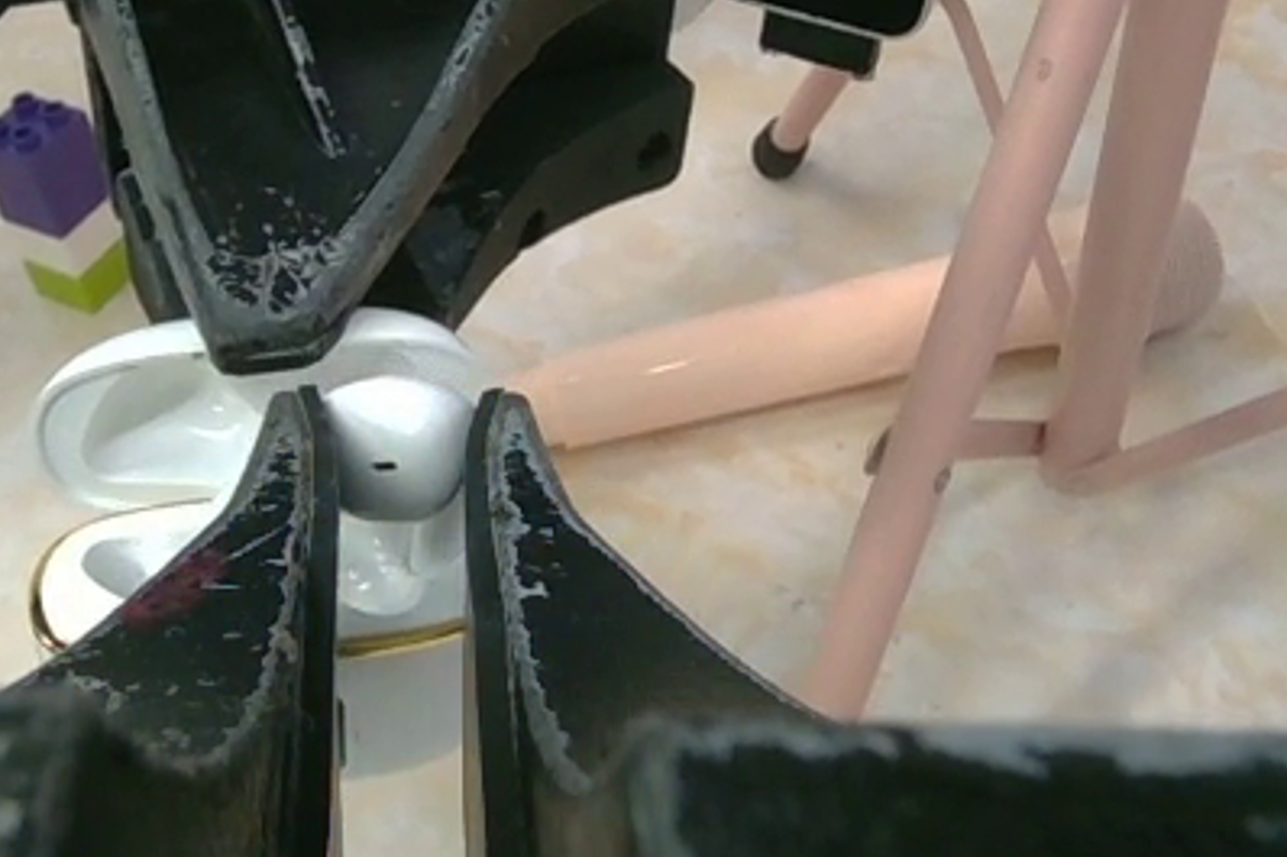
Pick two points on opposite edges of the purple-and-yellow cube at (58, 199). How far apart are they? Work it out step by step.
True size ≈ 8.6 cm
Endpoints: (13, 101), (107, 303)
Size in the image = sqrt((107 - 13)^2 + (303 - 101)^2) = 223 px
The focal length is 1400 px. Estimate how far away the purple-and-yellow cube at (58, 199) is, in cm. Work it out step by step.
Distance = focal length * true size / size in the image = 1400 * 8.6 / 223 = 54.0 cm
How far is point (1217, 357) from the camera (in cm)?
44.9
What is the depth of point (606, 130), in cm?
23.5
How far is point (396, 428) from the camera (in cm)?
13.6
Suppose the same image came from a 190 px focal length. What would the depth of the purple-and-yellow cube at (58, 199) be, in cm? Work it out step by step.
Distance = focal length * true size / size in the image = 190 * 8.6 / 223 = 7.3 cm
